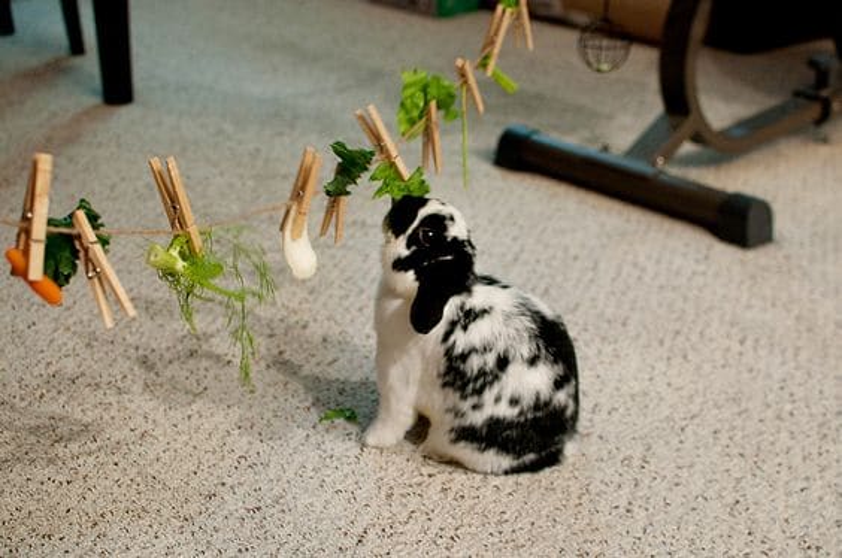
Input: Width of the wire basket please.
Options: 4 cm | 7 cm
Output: 7 cm
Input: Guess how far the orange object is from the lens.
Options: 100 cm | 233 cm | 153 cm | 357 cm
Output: 100 cm
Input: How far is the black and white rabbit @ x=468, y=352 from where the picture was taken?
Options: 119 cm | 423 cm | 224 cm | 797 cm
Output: 119 cm
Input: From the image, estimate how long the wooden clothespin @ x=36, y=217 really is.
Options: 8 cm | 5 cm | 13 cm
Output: 8 cm
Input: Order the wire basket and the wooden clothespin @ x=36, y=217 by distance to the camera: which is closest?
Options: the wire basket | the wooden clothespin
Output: the wooden clothespin
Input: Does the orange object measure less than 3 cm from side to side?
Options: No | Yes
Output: Yes
